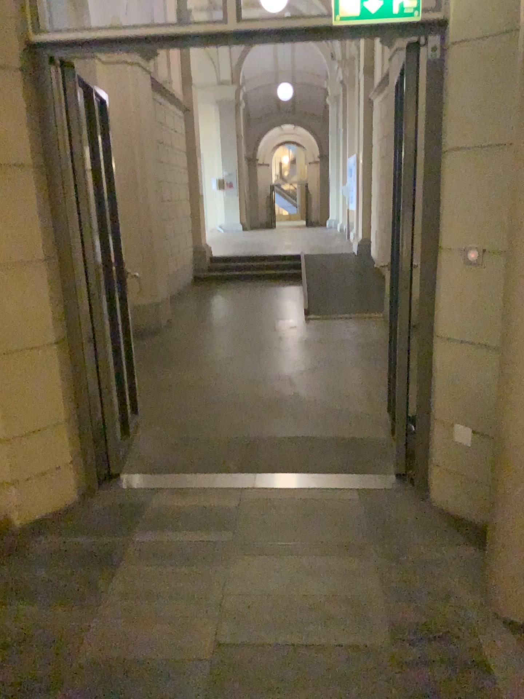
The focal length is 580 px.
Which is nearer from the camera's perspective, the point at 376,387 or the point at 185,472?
the point at 185,472

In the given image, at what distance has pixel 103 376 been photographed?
3131 millimetres

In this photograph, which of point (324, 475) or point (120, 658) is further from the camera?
point (324, 475)

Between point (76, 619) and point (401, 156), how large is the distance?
2.46 meters

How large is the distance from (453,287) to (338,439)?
135cm

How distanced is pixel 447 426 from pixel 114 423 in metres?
1.76

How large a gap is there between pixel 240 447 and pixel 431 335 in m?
1.35

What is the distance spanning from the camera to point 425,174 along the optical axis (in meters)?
2.63

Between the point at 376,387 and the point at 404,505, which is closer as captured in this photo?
the point at 404,505

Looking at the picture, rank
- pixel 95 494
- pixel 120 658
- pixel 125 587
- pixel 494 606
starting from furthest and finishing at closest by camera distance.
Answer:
pixel 95 494 > pixel 125 587 > pixel 494 606 > pixel 120 658

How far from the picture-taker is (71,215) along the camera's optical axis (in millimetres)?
2777

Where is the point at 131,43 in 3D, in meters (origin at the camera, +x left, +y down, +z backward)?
(0.57, -1.31, -2.53)

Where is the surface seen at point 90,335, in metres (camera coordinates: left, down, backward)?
(0.90, -0.03, -3.06)

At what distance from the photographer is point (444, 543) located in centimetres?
249

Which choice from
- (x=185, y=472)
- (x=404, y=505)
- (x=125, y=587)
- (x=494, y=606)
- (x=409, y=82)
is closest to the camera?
(x=494, y=606)

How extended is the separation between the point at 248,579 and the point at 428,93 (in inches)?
84.8

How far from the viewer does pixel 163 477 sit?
3146mm

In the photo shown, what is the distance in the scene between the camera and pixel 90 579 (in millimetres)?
2320

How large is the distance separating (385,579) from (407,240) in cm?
168

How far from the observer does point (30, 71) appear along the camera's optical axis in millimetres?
2545

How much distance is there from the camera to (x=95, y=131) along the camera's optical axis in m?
3.09

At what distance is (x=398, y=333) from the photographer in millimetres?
3277

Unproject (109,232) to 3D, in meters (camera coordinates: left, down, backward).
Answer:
(0.86, -0.62, -3.27)
